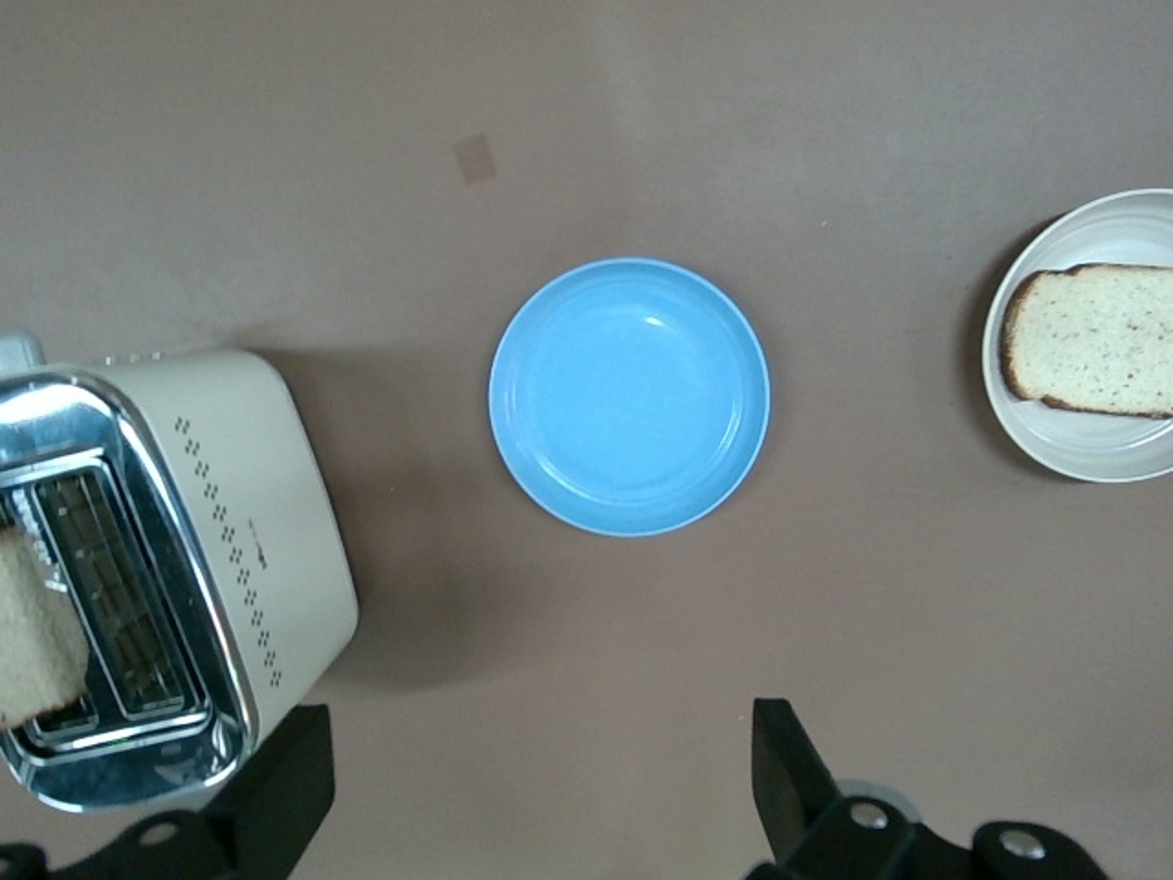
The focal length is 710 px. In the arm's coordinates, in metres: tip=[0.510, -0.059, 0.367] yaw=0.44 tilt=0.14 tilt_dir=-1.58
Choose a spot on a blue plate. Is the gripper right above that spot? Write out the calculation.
Blue plate: pixel (629, 395)
Going straight down, the gripper lands at: (607, 426)
Offset right in the picture ≈ 0.016 m
Offset up in the picture ≈ 0.023 m
Picture right, in the arm's axes = (cos(yaw), sin(yaw)) = (cos(0.44), sin(0.44)) = (0.905, 0.426)
Picture up, in the arm's axes = (-sin(yaw), cos(yaw)) = (-0.426, 0.905)
Move = offset right × picture right + offset up × picture up = 0.016 × (0.905, 0.426) + 0.023 × (-0.426, 0.905) = (0.005, 0.028) m
Target = tip + move = (0.510, -0.059) + (0.005, 0.028) = (0.515, -0.031) m
Distance to move = √(0.005² + 0.028²) = 0.028 m
Lined up (within 0.02 m)? 0.028 ≥ 0.02, so no
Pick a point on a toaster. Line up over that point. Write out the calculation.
Toaster: pixel (202, 532)
Going straight down, the gripper lands at: (607, 426)
Offset right in the picture ≈ -0.216 m
Offset up in the picture ≈ -0.027 m
Picture right, in the arm's axes = (cos(yaw), sin(yaw)) = (cos(0.44), sin(0.44)) = (0.905, 0.426)
Picture up, in the arm's axes = (-sin(yaw), cos(yaw)) = (-0.426, 0.905)
Move = offset right × picture right + offset up × picture up = -0.216 × (0.905, 0.426) + (-0.027) × (-0.426, 0.905) = (-0.184, -0.116) m
Target = tip + move = (0.510, -0.059) + (-0.184, -0.116) = (0.326, -0.175) m
Distance to move = √((-0.184)² + (-0.116)²) = 0.218 m
Already lined up (within 0.02 m)? 0.218 ≥ 0.02, so no
